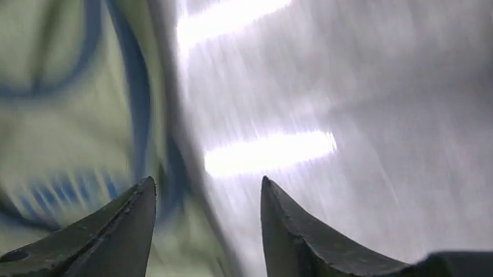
> Distance, please: fingertips to the fabric located at [41, 138]. I need it in inches.
7.6
